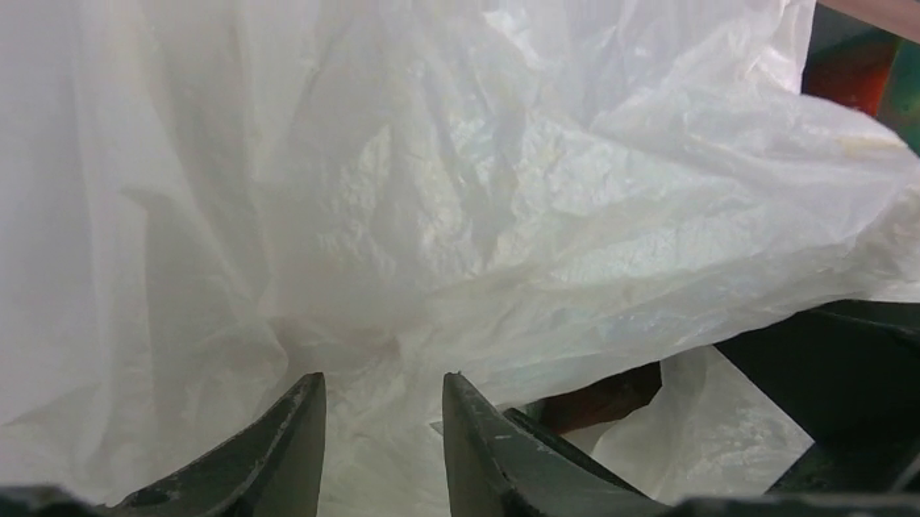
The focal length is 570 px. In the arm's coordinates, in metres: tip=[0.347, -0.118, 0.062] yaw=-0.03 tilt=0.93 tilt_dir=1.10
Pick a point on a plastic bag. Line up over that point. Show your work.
Plastic bag: at (182, 200)
Going straight down, the gripper lands at: (318, 366)
Offset right in the image ≈ -0.041 m
Offset up in the image ≈ 0.052 m
Image right, in the arm's axes = (cos(yaw), sin(yaw)) = (cos(-0.03), sin(-0.03)) = (1.000, -0.030)
Image up, in the arm's axes = (-sin(yaw), cos(yaw)) = (0.030, 1.000)
Move = offset right * image right + offset up * image up = -0.041 * (1.000, -0.030) + 0.052 * (0.030, 1.000) = (-0.039, 0.053) m
Target = tip + move = (0.347, -0.118) + (-0.039, 0.053) = (0.308, -0.065) m
Distance to move = sqrt((-0.039)^2 + 0.053^2) = 0.066 m
Lined up already (within 0.02 m)? 0.066 >= 0.02, so no
